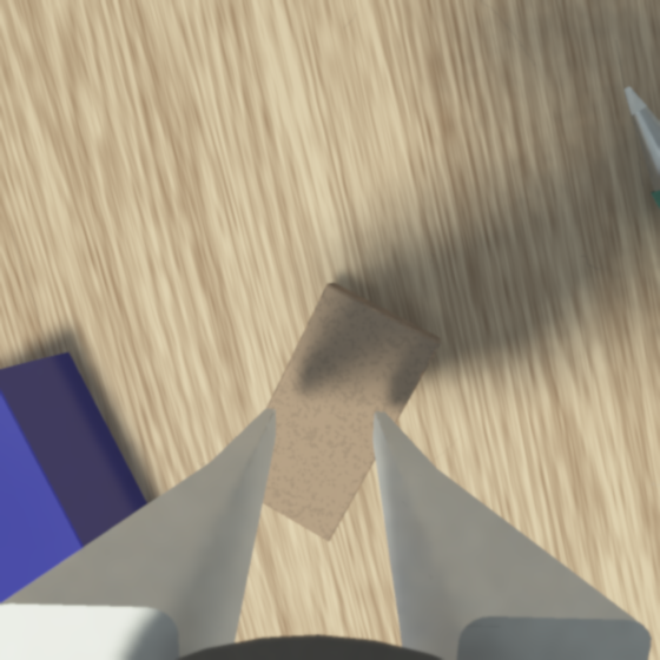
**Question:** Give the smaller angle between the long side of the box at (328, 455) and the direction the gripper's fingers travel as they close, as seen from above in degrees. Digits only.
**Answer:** 65

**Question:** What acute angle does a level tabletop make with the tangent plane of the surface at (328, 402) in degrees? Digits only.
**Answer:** 0

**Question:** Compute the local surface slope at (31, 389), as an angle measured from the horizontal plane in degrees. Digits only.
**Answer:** 90

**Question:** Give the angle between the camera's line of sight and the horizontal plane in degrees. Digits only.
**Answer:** 76

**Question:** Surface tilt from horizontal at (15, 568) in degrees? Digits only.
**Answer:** 0

